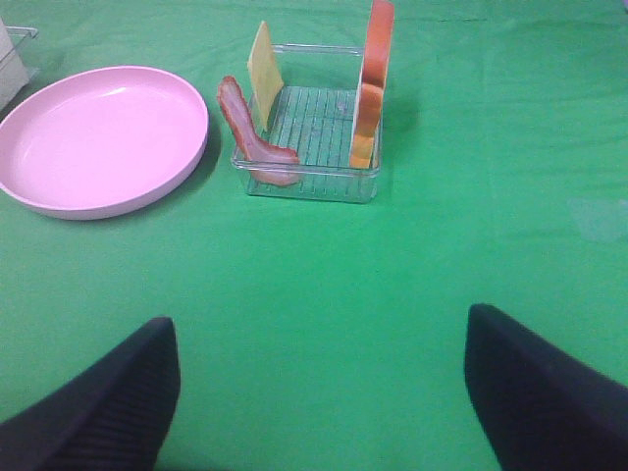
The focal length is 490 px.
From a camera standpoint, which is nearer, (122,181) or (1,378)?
(1,378)

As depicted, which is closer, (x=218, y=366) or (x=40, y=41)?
(x=218, y=366)

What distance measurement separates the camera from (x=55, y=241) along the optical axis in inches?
16.92

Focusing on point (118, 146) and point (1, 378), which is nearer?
point (1, 378)

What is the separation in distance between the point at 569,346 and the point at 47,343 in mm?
387

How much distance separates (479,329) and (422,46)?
1.837ft

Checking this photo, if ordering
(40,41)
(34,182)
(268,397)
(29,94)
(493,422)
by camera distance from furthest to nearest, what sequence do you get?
(40,41)
(29,94)
(34,182)
(268,397)
(493,422)

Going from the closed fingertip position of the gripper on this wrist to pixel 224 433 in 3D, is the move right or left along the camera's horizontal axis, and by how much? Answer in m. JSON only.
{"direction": "left", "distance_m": 0.060}

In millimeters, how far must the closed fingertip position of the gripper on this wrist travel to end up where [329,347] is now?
254

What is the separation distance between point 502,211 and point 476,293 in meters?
0.094

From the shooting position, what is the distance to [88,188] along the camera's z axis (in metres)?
0.459

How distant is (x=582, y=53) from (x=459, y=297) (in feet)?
1.283

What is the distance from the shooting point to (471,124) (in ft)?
1.701

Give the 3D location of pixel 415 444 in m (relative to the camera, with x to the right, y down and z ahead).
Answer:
(0.066, 0.148, 0.323)

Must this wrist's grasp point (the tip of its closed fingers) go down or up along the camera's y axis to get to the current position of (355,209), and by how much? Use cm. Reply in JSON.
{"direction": "up", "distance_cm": 3.9}

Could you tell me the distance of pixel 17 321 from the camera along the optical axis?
38.3 cm

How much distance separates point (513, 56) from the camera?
1.942 feet

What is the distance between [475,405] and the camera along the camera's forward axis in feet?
0.379

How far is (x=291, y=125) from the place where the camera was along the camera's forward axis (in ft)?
1.715

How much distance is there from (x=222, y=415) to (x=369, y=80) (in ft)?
0.915

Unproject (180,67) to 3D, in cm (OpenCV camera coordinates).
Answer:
(-15.9, -18.0, 58.7)

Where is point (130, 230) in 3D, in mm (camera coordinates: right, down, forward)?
(-163, 10, 437)

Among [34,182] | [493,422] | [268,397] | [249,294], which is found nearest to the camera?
[493,422]

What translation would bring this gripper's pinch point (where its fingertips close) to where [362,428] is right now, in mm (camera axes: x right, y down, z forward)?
(32, 109, 209)

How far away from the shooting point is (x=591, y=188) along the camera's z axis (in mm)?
460

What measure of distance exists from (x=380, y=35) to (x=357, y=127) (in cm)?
7.9

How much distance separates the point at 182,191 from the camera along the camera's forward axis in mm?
464
